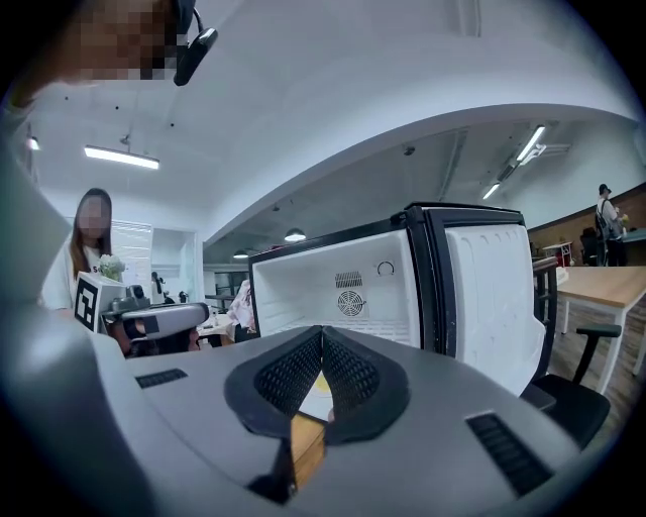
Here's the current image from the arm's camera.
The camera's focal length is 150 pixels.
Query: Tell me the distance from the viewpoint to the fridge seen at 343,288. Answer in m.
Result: 0.481 metres.
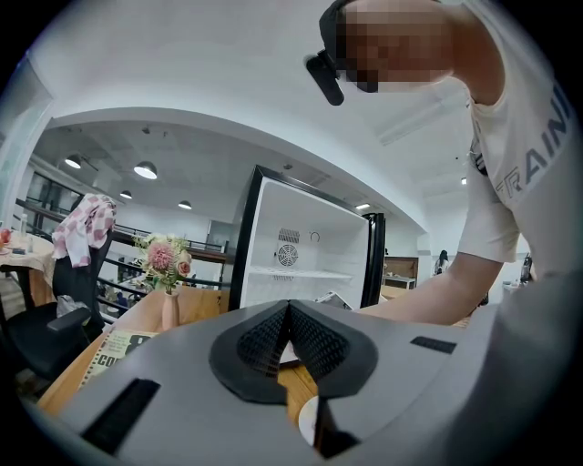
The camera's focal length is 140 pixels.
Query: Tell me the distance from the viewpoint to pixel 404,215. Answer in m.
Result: 2.474 metres.
